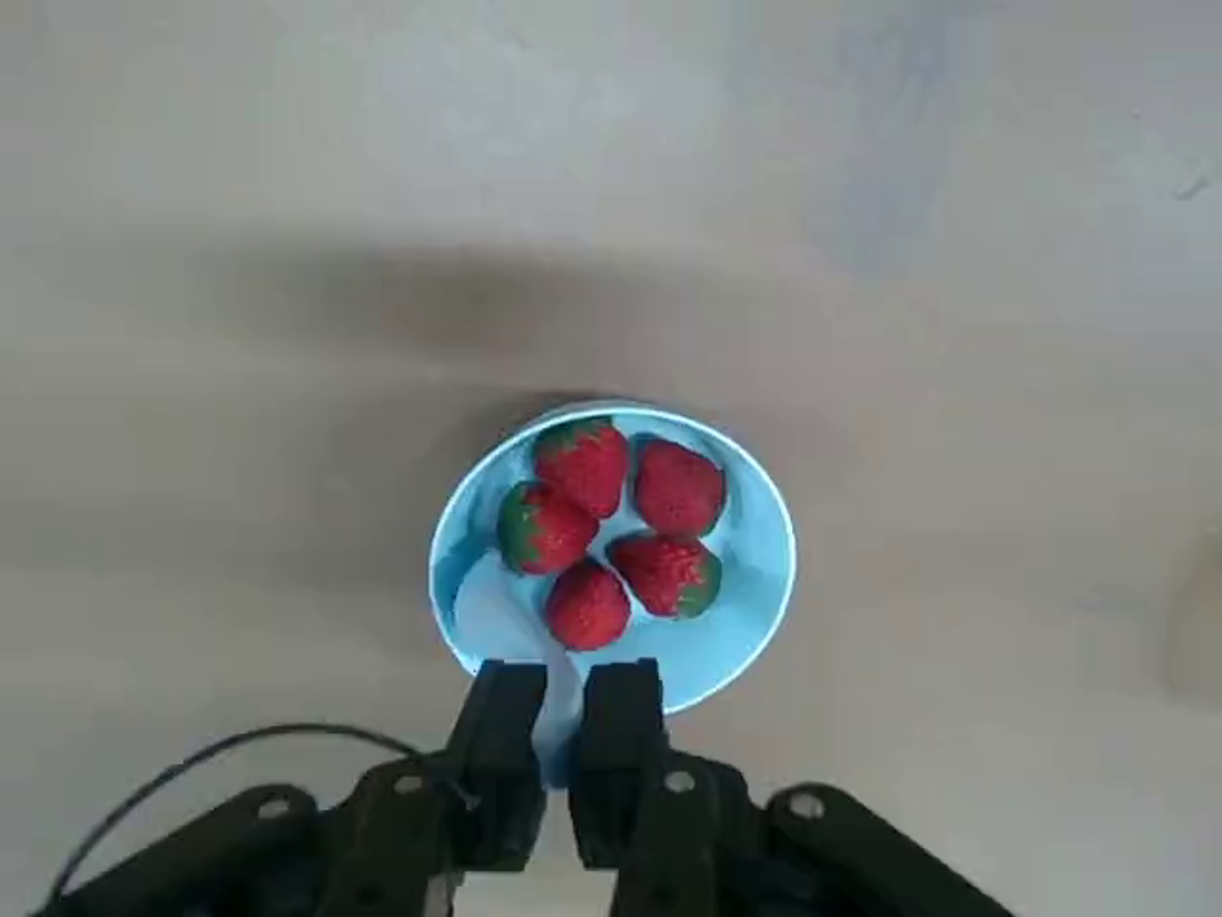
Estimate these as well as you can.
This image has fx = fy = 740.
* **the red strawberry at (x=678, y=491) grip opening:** 1 inch
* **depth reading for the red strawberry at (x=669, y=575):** 10 inches
